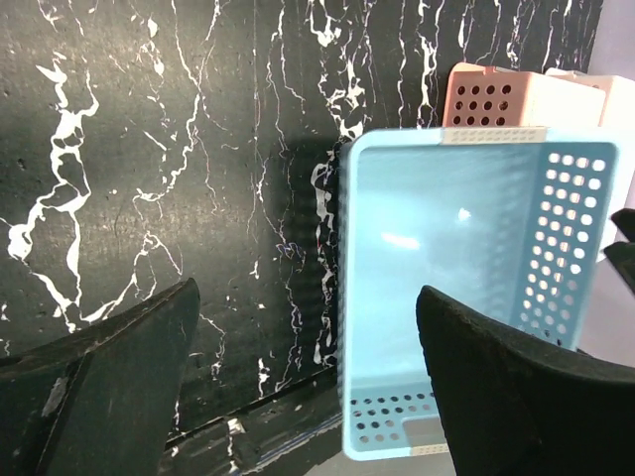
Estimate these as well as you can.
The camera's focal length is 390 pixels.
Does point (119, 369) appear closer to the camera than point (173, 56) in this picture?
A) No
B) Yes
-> B) Yes
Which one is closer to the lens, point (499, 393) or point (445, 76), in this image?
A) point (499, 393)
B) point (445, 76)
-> A) point (499, 393)
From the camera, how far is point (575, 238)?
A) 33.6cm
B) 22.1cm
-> A) 33.6cm
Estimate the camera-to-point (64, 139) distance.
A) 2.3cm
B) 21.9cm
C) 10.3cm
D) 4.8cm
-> B) 21.9cm
